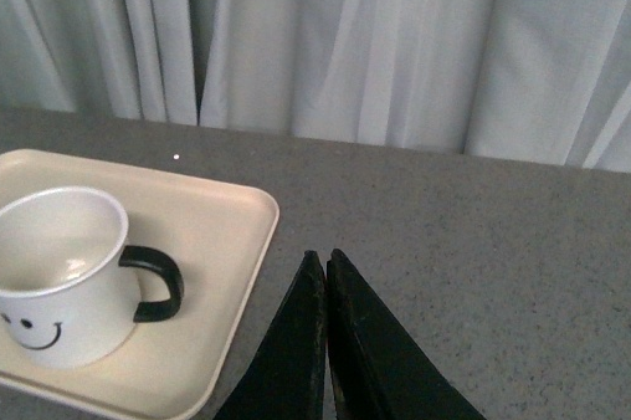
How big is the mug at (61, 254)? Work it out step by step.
True size ≈ 12.1 cm
Endpoints: (22, 198), (122, 342)
Apparent size = sqrt((122 - 22)^2 + (342 - 198)^2) = 175 px
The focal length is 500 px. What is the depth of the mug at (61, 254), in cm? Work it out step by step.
Distance = focal length * true size / apparent size = 500 * 12.1 / 175 = 34.6 cm
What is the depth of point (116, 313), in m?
0.32
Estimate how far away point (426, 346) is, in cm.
34.5
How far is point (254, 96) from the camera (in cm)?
56.5
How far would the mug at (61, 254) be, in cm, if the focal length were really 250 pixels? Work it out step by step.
Distance = focal length * true size / apparent size = 250 * 12.1 / 175 = 17.3 cm
